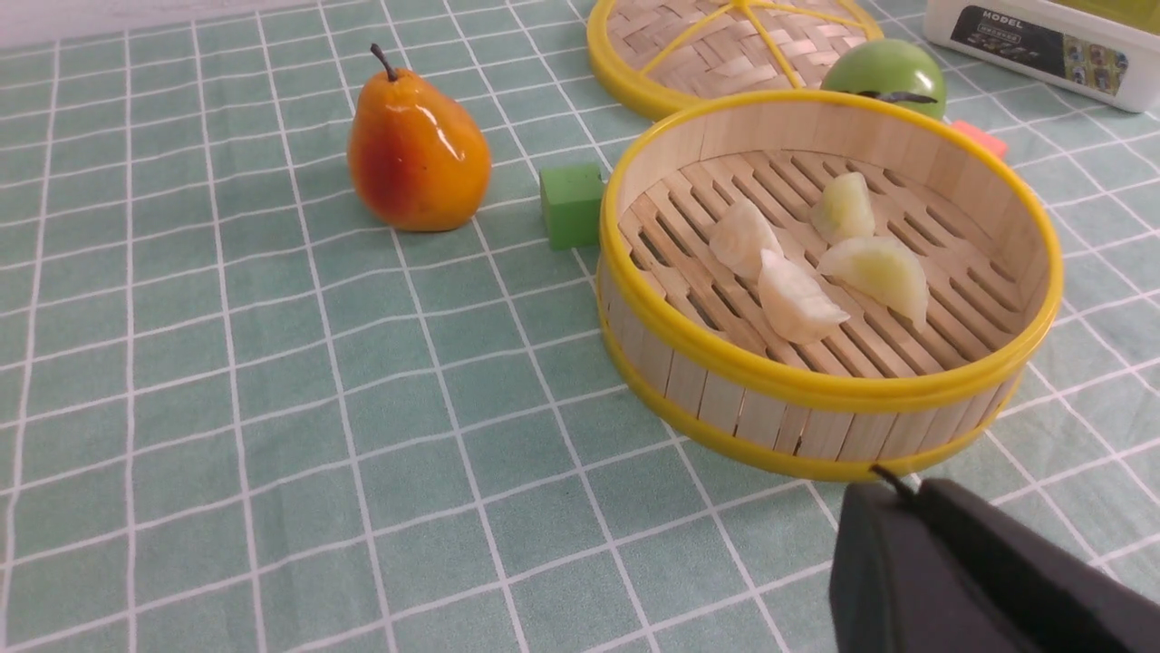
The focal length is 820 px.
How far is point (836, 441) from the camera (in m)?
0.35
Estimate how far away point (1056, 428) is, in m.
0.41
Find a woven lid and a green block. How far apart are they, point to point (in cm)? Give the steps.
Woven lid: at (702, 48), depth ~ 58.8 cm
Green block: at (569, 184), depth ~ 46.7 cm
Offset across the image ~ 15.1 cm
Depth offset = 58.8 - 46.7 = 12.1 cm
Straight-line distance = sqrt(offset across the image**2 + depth offset**2) = sqrt(15.1**2 + 12.1**2) = 19.3 cm
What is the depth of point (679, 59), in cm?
58.2
